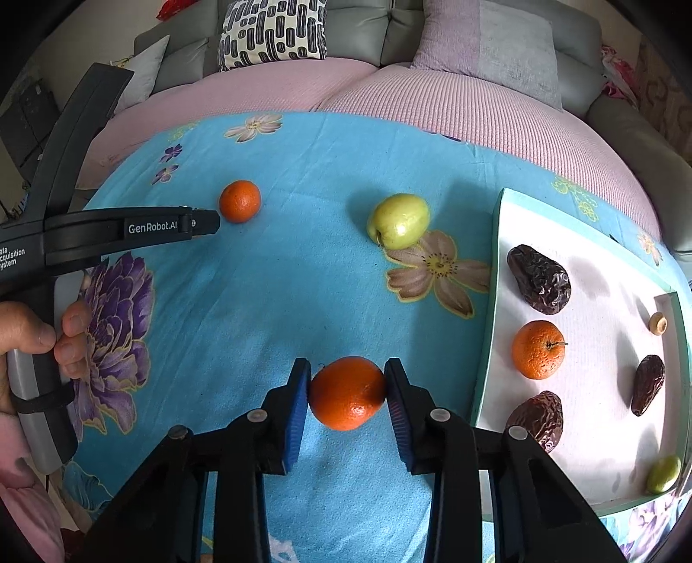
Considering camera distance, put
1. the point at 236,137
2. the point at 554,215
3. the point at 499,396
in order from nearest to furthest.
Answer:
the point at 499,396 → the point at 554,215 → the point at 236,137

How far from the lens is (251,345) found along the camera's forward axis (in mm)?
159

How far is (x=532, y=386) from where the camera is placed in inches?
5.19

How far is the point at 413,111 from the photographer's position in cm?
32.3

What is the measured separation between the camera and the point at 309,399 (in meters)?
0.111

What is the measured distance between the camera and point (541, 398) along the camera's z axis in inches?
4.27

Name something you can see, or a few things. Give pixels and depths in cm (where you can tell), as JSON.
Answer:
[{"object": "small green fruit", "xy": [664, 474]}, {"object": "small tan fruit", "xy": [658, 323]}, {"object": "orange mandarin", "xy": [347, 392], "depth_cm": 10.4}, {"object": "tray", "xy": [487, 347], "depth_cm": 13.0}]

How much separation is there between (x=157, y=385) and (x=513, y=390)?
9.32 inches

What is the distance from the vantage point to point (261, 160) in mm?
258

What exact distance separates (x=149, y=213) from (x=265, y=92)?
1.656 ft

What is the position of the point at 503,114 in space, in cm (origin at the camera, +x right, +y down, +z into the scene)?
(27.1, -31.2, 31.0)

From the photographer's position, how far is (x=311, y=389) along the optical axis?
0.112 meters

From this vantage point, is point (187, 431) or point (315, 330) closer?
point (187, 431)

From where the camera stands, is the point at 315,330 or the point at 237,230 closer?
the point at 315,330

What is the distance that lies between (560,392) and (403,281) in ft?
0.456

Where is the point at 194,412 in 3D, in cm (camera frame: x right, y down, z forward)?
(-9.6, 7.3, 13.8)

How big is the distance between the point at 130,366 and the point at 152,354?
0.028 meters

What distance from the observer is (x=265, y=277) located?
0.184 meters
